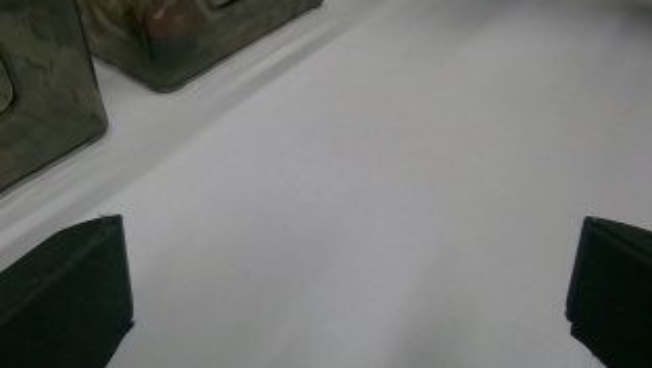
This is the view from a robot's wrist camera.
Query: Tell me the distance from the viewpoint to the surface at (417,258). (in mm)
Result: I'd say 173 mm.
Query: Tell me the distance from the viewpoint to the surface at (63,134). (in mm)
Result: I'd say 181 mm.
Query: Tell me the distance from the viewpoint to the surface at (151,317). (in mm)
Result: I'd say 144 mm.
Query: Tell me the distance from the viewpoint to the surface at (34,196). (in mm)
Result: I'd say 173 mm.
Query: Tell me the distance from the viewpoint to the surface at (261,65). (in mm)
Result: I'd say 256 mm.
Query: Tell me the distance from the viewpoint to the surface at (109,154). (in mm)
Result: I'd say 194 mm.
